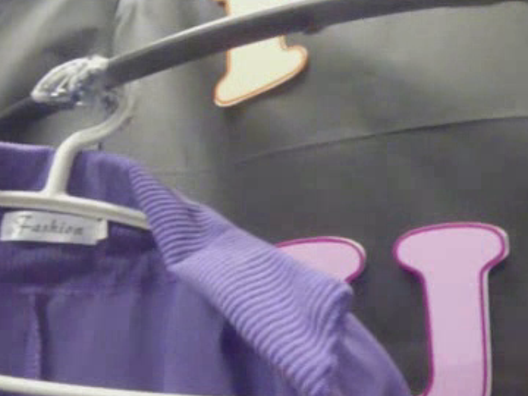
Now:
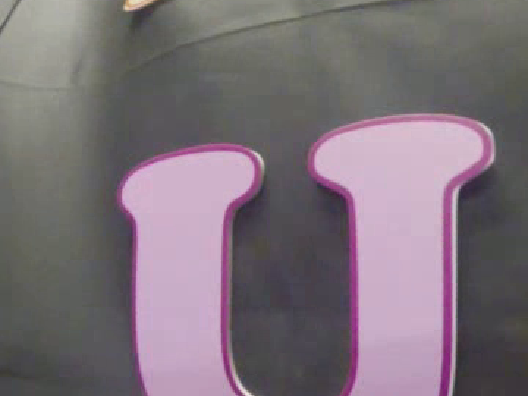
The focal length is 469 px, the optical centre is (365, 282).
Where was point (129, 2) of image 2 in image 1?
[220, 96]
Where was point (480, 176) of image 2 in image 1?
[501, 262]
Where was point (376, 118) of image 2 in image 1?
[432, 224]
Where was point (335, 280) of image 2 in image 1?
[418, 328]
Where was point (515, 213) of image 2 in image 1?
[525, 280]
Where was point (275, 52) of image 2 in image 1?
[357, 166]
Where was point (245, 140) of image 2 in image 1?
[347, 235]
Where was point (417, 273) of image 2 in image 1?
[465, 323]
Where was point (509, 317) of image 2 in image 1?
[518, 346]
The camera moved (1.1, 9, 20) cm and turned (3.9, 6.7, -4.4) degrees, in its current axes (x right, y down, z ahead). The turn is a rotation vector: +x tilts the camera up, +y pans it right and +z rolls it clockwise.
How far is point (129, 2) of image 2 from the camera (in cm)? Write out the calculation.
In image 1: (220, 96)
Lens distortion: too large to triangulate
Depth ≈ 40.4 cm
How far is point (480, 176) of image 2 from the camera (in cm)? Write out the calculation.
In image 1: (501, 262)
Lens distortion: too large to triangulate
Depth ≈ 26.7 cm
